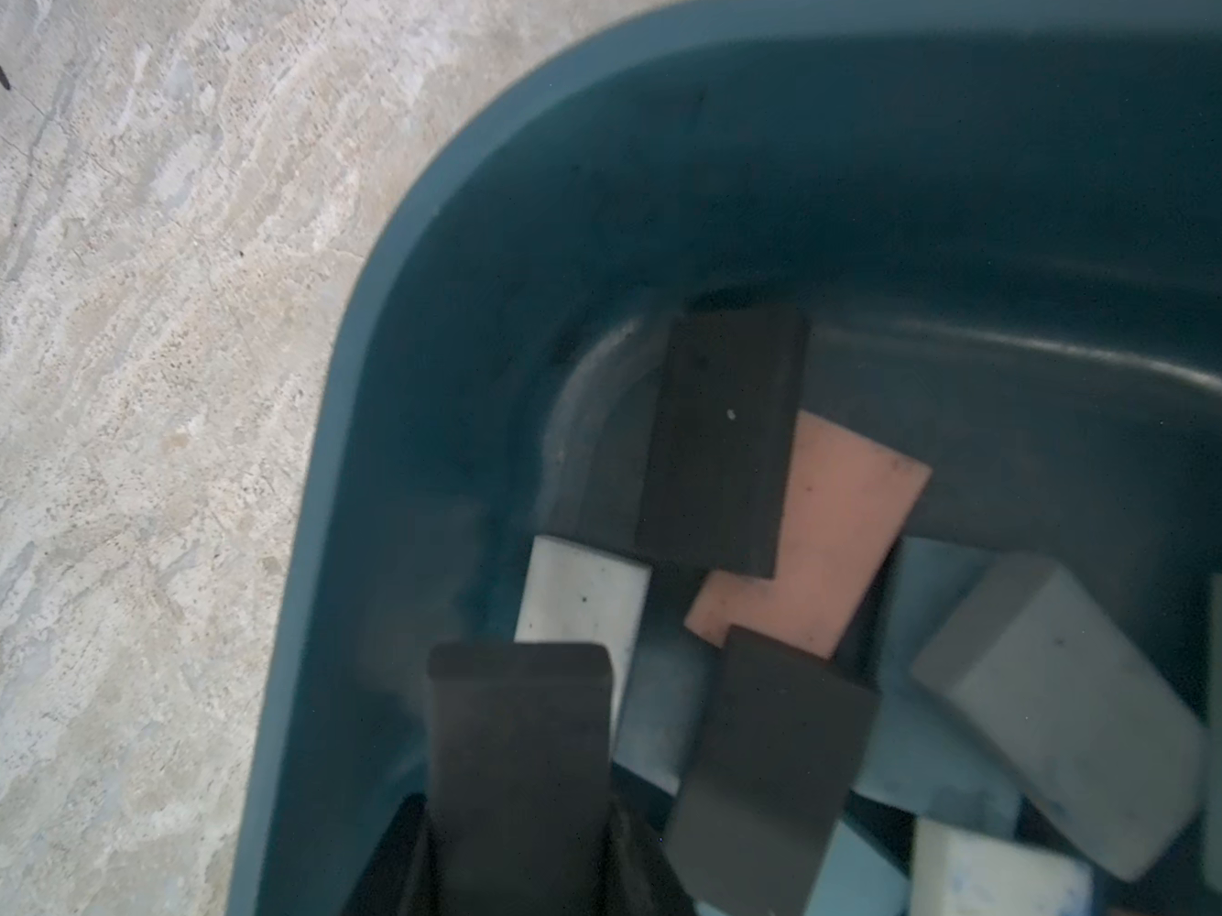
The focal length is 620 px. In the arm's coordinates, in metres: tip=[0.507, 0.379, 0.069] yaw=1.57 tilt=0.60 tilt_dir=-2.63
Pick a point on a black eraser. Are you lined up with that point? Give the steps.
Black eraser: at (518, 738)
Where the gripper would land if it went straight down: (525, 831)
Gap right in the picture ≈ 0.004 m
Gap up in the picture ≈ 0.018 m
Picture right, in the arm's axes = (cos(yaw), sin(yaw)) = (cos(1.57), sin(1.57)) = (0.001, 1.000)
Picture up, in the arm's axes = (-sin(yaw), cos(yaw)) = (-1.000, 0.001)
Move = gap right * picture right + gap up * picture up = 0.004 * (0.001, 1.000) + 0.018 * (-1.000, 0.001) = (-0.018, 0.004) m
New position = tip + move = (0.507, 0.379) + (-0.018, 0.004) = (0.489, 0.383) m
Length of the move = sqrt((-0.018)^2 + 0.004^2) = 0.018 m
Lined up (within 0.02 m)? 0.018 < 0.02, so yes
